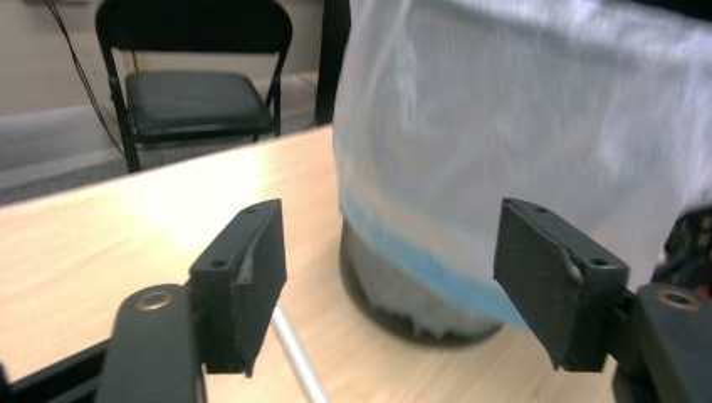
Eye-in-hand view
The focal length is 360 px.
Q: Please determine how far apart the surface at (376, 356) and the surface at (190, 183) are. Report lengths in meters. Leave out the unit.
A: 0.297
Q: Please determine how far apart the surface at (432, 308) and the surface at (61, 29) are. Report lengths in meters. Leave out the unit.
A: 1.405
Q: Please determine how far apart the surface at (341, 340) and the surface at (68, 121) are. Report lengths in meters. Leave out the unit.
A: 1.461
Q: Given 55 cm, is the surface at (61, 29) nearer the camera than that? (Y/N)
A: N.
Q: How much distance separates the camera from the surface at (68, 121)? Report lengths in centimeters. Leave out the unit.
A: 128.7
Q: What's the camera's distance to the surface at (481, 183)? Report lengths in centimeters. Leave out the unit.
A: 17.8
